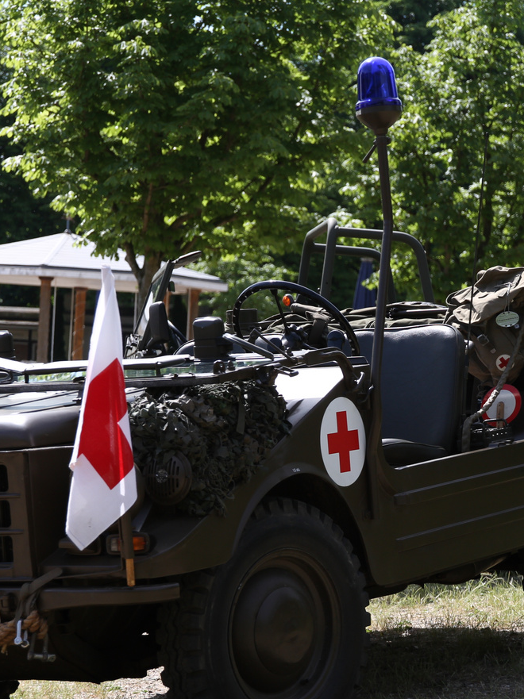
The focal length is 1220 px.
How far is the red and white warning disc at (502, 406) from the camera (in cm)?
601.6
